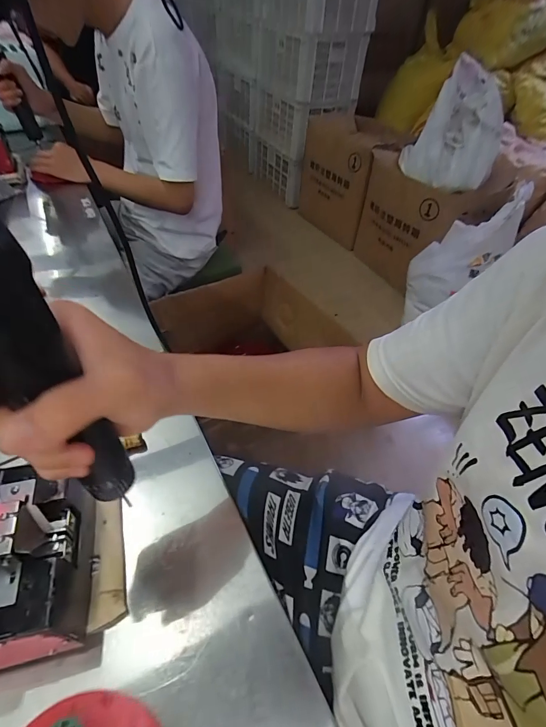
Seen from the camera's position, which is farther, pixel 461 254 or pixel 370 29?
pixel 370 29

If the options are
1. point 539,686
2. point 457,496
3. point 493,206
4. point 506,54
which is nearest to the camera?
point 539,686

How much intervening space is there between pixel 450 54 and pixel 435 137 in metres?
0.75

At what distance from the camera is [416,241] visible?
5.696 feet

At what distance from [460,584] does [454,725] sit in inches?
4.10

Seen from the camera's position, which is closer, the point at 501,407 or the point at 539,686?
the point at 539,686

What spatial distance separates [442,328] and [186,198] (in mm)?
713

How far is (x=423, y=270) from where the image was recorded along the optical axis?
1.47 meters

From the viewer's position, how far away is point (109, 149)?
1.11 metres

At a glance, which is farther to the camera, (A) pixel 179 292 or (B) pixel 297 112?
(B) pixel 297 112

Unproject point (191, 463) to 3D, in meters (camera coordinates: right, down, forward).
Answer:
(-0.143, 0.176, 0.661)

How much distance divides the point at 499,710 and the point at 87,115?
4.300 ft

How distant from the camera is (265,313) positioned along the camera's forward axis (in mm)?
1152

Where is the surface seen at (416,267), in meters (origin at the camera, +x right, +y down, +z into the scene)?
(0.561, -0.374, 1.472)

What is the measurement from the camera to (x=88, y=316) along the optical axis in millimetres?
216

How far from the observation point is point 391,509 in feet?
1.64

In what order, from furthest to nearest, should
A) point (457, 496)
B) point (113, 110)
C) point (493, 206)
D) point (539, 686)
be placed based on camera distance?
point (493, 206) > point (113, 110) > point (457, 496) > point (539, 686)

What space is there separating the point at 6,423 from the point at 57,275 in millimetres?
914

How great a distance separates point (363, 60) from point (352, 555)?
2615 millimetres

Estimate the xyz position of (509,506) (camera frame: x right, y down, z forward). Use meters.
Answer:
(0.151, 0.091, 0.240)

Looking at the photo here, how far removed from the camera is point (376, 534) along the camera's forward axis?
0.47 meters

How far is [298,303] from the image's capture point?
1.16 meters

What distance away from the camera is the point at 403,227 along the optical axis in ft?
5.63
